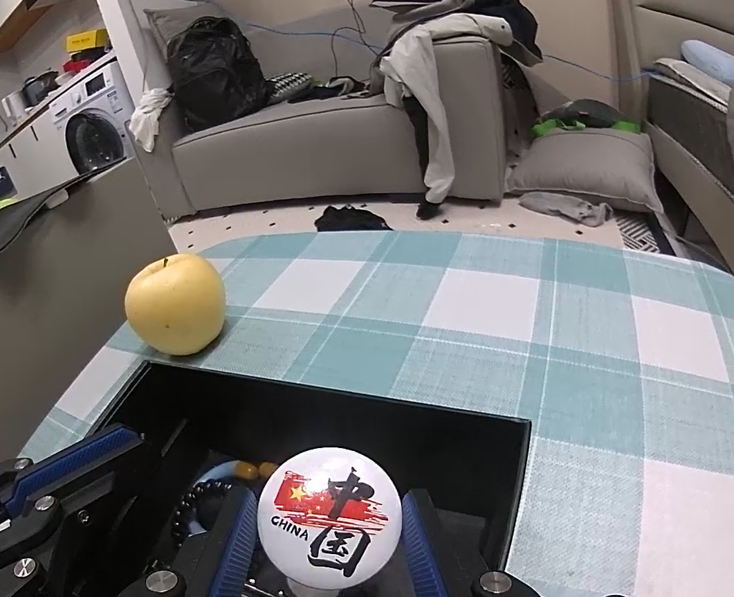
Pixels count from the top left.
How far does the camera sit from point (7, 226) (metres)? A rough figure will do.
0.29 metres
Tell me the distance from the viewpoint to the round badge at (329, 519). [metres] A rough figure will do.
0.11 metres
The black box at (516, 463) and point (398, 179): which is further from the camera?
point (398, 179)
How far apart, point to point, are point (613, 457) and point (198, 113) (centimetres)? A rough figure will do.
161 centimetres
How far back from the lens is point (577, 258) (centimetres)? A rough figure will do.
33 centimetres
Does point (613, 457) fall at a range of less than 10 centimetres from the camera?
no
